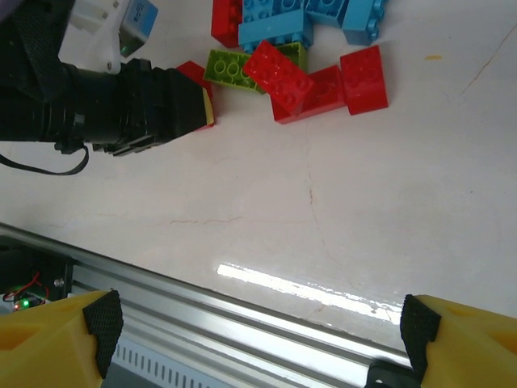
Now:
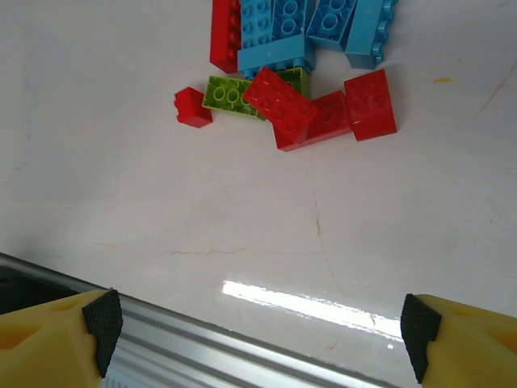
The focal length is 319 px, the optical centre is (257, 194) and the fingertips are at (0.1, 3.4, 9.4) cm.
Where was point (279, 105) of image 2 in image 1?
[277, 78]
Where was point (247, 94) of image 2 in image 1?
[247, 67]
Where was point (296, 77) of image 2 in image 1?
[294, 51]
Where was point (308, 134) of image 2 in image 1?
[305, 107]
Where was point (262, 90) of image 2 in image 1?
[261, 63]
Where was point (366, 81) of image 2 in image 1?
[360, 56]
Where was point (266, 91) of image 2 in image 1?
[265, 64]
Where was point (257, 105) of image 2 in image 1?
[256, 78]
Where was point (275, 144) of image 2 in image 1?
[273, 116]
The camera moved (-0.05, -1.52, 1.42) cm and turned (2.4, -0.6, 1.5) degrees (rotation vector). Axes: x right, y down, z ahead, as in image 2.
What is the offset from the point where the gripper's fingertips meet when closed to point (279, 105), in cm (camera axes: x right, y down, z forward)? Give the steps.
In image 1: (277, 78)
Lens distortion: small
With the camera's turn undone = (277, 78) rotated by (-2.4, 0.6, -1.5) degrees = (277, 92)
Shift in y = 92 - 105 = -13 px
Pixels from centre = 92 - 194 = -102 px
Depth = (focal length × move down - pixels from centre × move ahead) / shift = (319 × (-1.52) - (-102) × 1.42) / (-13) = (-484.88 - (-144.84)) / (-13) = -340.04 / (-13) = 26.2 cm
Right of the camera = (x - centre x) × depth / focal length = (279 - 257) × 26.2 / 319 = 1.8 cm
Down from the camera = (y - centre y) × depth / focal length = (105 - 194) × 26.2 / 319 = -7.3 cm
From the fingertips = (right, down, depth) - fingertips = (1.8, -7.3, 26.2) - (0.1, 3.4, 9.4) = (1.7, -10.7, 16.8) cm
If I closed now, would that point be between the fingertips? no
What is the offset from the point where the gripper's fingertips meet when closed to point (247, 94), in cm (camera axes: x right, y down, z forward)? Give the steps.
In image 1: (247, 67)
Lens distortion: small, but the point shifts too little to triangulate reliably
Estimated depth ≈ 26.7 cm
Right of the camera = (x - centre x) × depth / focal length = (247 - 257) × 26.7 / 319 = -0.8 cm
Down from the camera = (y - centre y) × depth / focal length = (94 - 194) × 26.7 / 319 = -8.4 cm
From the fingertips = (right, down, depth) - fingertips = (-0.8, -8.4, 26.7) - (0.1, 3.4, 9.4) = (-0.9, -11.8, 17.3) cm
If I closed now, would that point be between the fingertips? no
